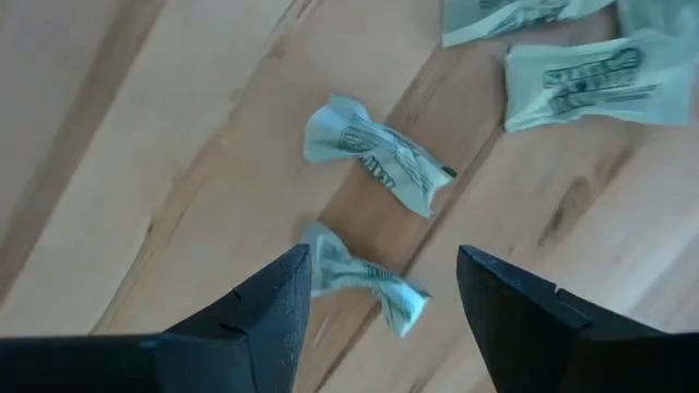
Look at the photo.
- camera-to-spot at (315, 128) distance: 125 mm
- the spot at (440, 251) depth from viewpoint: 144 mm
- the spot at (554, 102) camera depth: 128 mm
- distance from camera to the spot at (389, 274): 139 mm
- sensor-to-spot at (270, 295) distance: 73 mm
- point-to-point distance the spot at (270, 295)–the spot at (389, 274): 74 mm
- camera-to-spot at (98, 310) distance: 145 mm
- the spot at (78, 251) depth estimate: 140 mm
